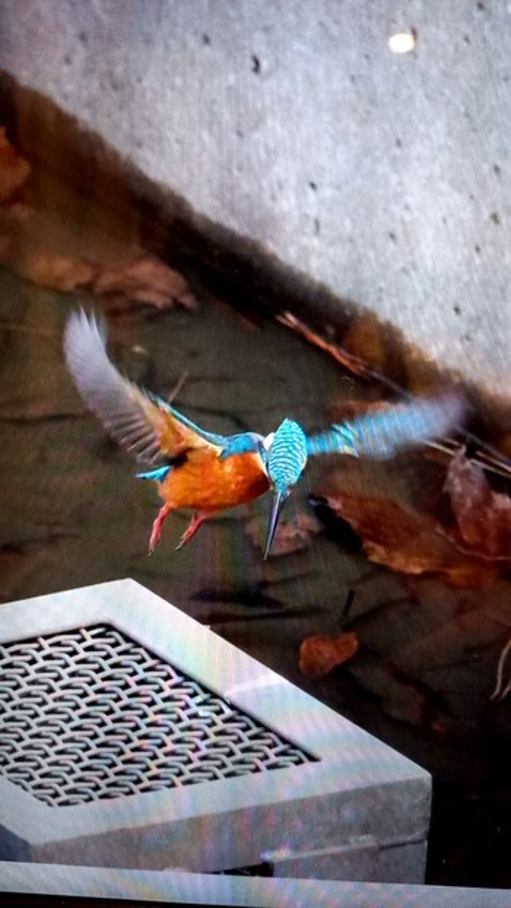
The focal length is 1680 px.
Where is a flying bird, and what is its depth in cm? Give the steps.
Pixel: (240, 454)
Edges: (88, 405), (456, 425)
Span in pixels = √((456 − 88)² + (425 − 405)²) = 369 px
Real span ≈ 20.7 cm
Depth = focal length × real span ÷ span in pixels = 1680 × 20.7 ÷ 369 = 94.2 cm
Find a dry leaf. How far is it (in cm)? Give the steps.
Pixel: (409, 540)
Edges: (326, 498), (489, 581)
Span in pixels = √((489 − 326)² + (581 − 498)²) = 183 px
Real span ≈ 10.3 cm
Depth = focal length × real span ÷ span in pixels = 1680 × 10.3 ÷ 183 = 94.6 cm
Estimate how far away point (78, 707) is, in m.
0.950
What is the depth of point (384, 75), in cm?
93.3
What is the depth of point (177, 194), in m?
0.953
